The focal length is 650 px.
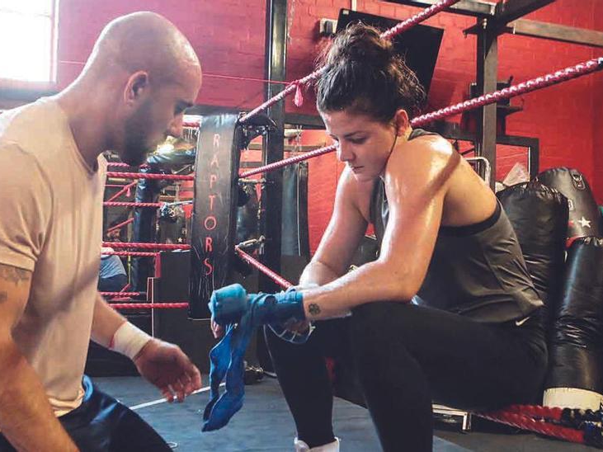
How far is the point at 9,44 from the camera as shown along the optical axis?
531 cm

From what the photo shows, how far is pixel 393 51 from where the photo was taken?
1.48 m

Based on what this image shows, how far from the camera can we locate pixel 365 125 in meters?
1.43

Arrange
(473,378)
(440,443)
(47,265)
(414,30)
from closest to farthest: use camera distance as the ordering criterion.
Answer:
(47,265) → (473,378) → (440,443) → (414,30)

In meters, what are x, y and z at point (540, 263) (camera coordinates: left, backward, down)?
(-0.93, -2.55, 0.15)

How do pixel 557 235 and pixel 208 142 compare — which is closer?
pixel 557 235

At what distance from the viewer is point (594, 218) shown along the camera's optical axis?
3.43 metres

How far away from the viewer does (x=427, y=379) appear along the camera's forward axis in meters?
1.28

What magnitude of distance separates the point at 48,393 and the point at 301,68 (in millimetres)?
4415

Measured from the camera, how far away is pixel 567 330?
2.55 metres

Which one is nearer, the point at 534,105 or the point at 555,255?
the point at 555,255

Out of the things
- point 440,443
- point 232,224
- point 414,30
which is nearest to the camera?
point 440,443

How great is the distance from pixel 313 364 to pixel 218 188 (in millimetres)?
1798

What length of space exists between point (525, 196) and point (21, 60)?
167 inches

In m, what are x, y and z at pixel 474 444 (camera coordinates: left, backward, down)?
(-0.73, -2.75, 0.92)

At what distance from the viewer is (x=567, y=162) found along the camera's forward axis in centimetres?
575

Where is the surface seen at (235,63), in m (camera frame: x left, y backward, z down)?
(0.51, -5.09, -1.26)

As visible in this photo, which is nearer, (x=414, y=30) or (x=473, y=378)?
(x=473, y=378)

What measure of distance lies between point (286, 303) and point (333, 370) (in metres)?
1.14

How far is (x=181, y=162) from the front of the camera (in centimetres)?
578

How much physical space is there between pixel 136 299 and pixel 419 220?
367cm

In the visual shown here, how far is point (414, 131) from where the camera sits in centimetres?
151

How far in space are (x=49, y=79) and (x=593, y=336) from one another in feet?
13.5
